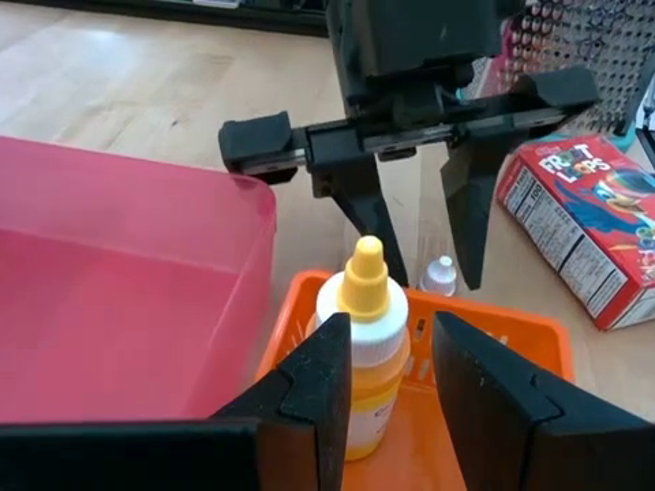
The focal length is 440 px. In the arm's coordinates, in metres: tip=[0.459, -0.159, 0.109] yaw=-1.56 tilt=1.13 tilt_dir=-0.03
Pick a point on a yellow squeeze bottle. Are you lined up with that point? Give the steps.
Yellow squeeze bottle: at (370, 343)
Going straight down, the gripper lands at: (377, 365)
Gap right in the image ≈ -0.003 m
Gap up in the image ≈ 0.004 m
Image right, in the arm's axes = (cos(yaw), sin(yaw)) = (cos(-1.56), sin(-1.56)) = (0.011, -1.000)
Image up, in the arm's axes = (-sin(yaw), cos(yaw)) = (1.000, 0.011)
Move = gap right · image right + gap up · image up = -0.003 · (0.011, -1.000) + 0.004 · (1.000, 0.011) = (0.004, 0.003) m
Goal = tip + move = (0.459, -0.159) + (0.004, 0.003) = (0.463, -0.156) m
Length of the move = √(0.004² + 0.003²) = 0.005 m
Lined up (within 0.02 m)? 0.005 < 0.02, so yes
